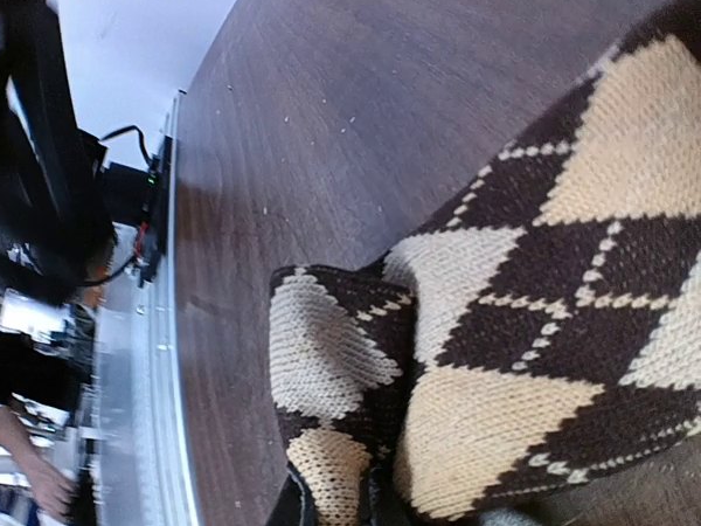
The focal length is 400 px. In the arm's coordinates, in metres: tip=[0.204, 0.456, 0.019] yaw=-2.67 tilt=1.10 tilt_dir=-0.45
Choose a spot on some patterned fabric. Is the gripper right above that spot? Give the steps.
Patterned fabric: pixel (512, 359)
Going straight down, the gripper lands at: (373, 470)
Gap right in the image ≈ 0.048 m
Gap up in the image ≈ 0.025 m
Image right, in the arm's axes = (cos(yaw), sin(yaw)) = (cos(-2.67), sin(-2.67)) = (-0.891, -0.454)
Image up, in the arm's axes = (-sin(yaw), cos(yaw)) = (0.454, -0.891)
Move = gap right · image right + gap up · image up = 0.048 · (-0.891, -0.454) + 0.025 · (0.454, -0.891) = (-0.031, -0.044) m
Target = tip + move = (0.204, 0.456) + (-0.031, -0.044) = (0.173, 0.412) m
Length of the move = √((-0.031)² + (-0.044)²) = 0.054 m
Lined up (within 0.02 m)? 0.054 ≥ 0.02, so no
